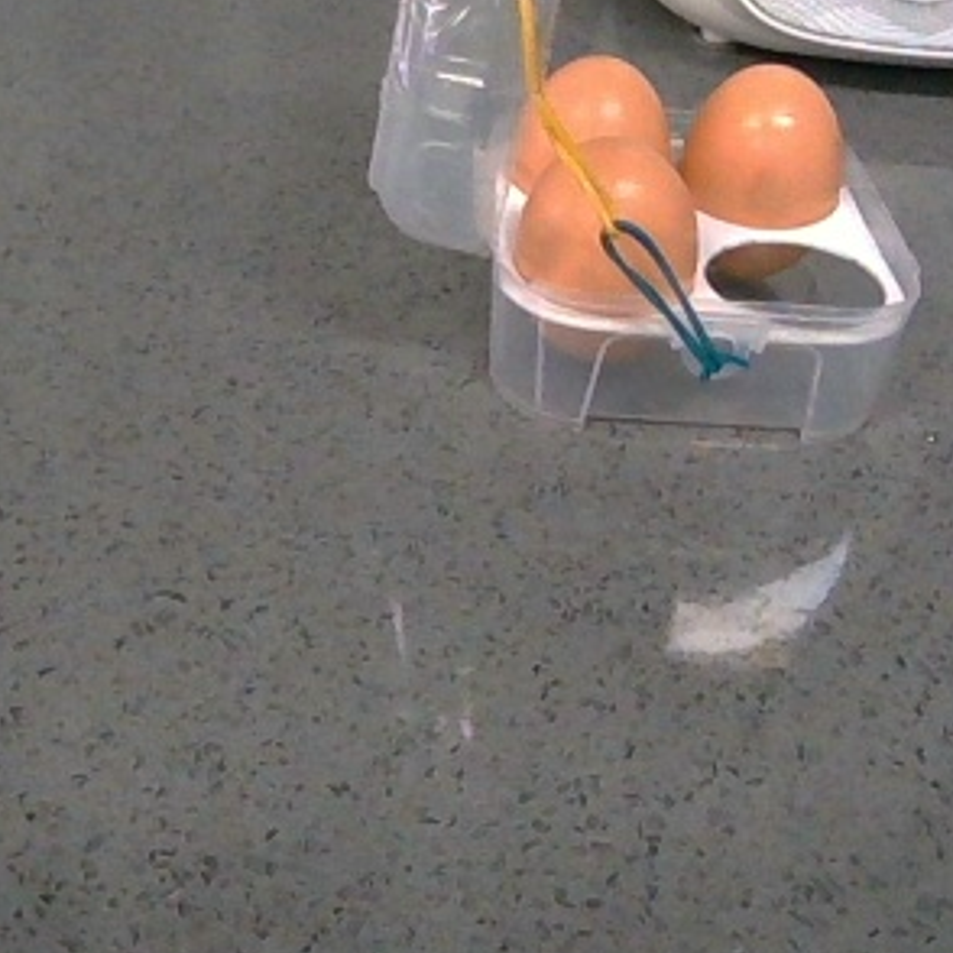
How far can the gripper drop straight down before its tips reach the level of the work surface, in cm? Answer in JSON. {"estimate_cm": 12.0}
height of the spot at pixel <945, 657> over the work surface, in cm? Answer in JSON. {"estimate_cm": 0.0}
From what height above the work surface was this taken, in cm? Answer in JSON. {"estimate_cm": 19.2}
